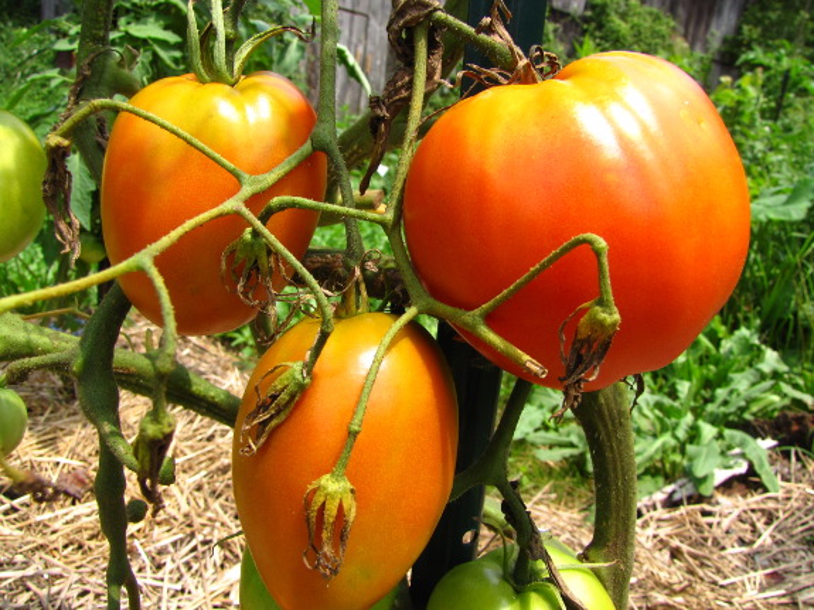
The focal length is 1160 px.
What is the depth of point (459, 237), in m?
0.284
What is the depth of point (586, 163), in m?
0.276
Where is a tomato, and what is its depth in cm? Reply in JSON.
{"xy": [579, 186], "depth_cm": 27.5}
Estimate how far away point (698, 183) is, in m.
0.283
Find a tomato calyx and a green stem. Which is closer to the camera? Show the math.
Tomato calyx: at (586, 348), depth ≈ 26.2 cm
Green stem: at (409, 125), depth ≈ 30.1 cm
Comparison: 26.2 < 30.1
Answer: tomato calyx
